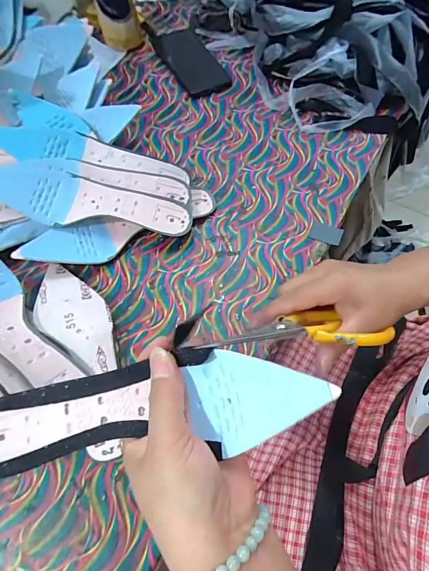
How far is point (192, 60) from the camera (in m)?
0.58
